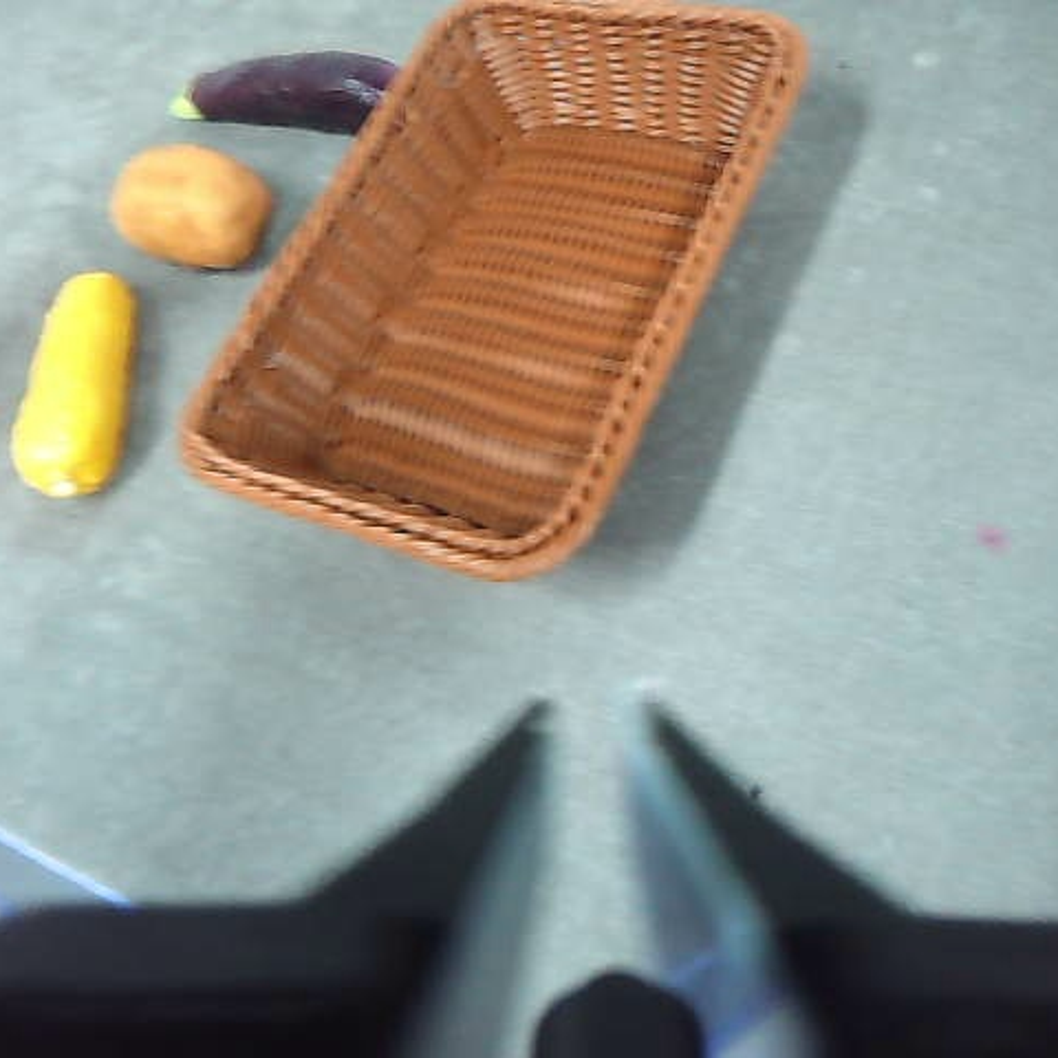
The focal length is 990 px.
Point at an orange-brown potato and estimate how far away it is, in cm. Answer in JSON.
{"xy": [192, 206], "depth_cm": 50.2}
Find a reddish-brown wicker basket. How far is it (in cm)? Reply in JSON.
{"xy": [503, 285], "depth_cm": 47.7}
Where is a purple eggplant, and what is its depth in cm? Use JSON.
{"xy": [292, 87], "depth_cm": 54.8}
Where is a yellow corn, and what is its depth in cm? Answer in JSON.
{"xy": [73, 380], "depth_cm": 47.7}
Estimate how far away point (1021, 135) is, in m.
0.457
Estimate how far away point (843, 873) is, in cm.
8.6
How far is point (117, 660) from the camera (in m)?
0.440
